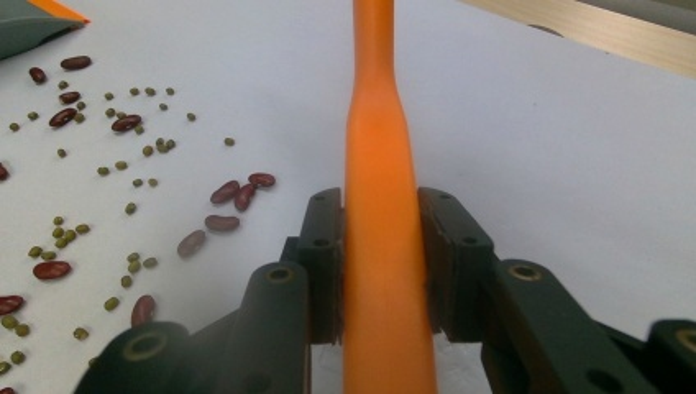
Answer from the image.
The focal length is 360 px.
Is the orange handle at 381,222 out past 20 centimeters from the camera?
No
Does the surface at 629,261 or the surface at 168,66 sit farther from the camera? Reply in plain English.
Given the surface at 629,261 and the surface at 168,66, the farther one from the lens is the surface at 168,66.
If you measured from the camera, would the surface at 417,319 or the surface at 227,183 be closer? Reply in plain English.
Looking at the surface at 417,319 and the surface at 227,183, what sits nearer the lens is the surface at 417,319.
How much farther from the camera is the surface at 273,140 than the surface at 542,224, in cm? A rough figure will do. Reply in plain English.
The distance from the camera to the surface at 273,140 exceeds that to the surface at 542,224 by 3 centimeters.
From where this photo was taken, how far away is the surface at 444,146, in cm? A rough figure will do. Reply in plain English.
The surface at 444,146 lies at roughly 20 centimeters from the camera.
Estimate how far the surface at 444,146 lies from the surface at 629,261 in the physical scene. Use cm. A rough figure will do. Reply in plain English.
Straight-line distance, the surface at 629,261 to the surface at 444,146: 11 centimeters.
